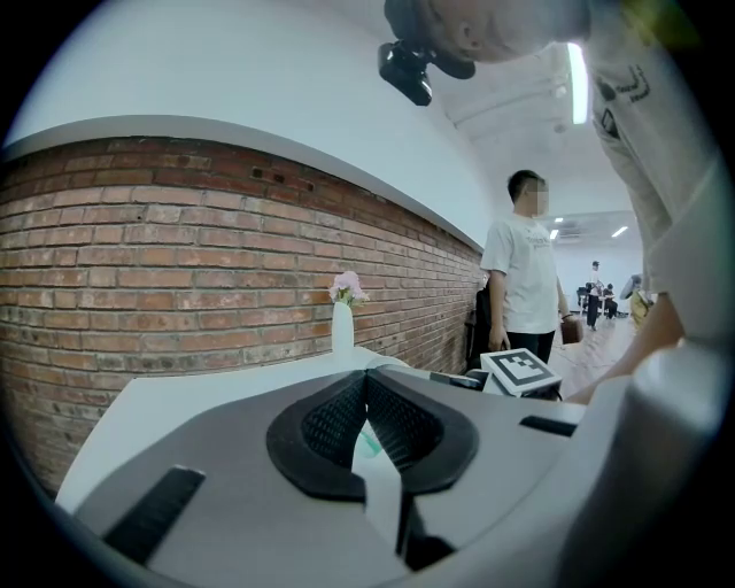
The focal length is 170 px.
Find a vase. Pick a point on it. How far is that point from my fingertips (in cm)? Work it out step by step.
Where the fingertips would meet: pixel (377, 370), depth ≈ 11.0 cm
Vase: pixel (342, 330), depth ≈ 54.4 cm
Ahead = object depth - fingertip depth = 54.4 - 11.0 = 43.4 cm
Right of the fingertips ≈ -8.0 cm
Down from the fingertips ≈ 7.4 cm
Total distance = sqrt(ahead^2 + right^2 + down^2) = sqrt(43.4^2 + (-8.0)^2 + 7.4^2) = 44.7 cm
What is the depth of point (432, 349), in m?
1.138
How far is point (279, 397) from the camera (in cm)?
7.1
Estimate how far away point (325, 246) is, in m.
0.612
